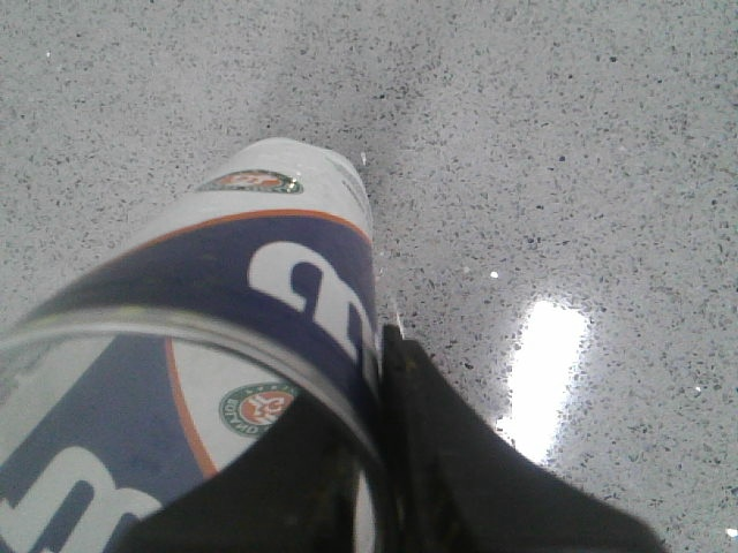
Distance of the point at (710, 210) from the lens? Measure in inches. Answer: I'd estimate 10.7 inches.
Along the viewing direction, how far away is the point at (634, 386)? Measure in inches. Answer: Maybe 10.4 inches.
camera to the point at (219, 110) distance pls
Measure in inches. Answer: It's about 12.1 inches away.
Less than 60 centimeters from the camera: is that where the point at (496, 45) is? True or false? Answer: true
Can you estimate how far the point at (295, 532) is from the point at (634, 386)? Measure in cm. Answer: Straight line: 24.7 centimeters.
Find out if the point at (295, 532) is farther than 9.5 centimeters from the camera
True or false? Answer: false
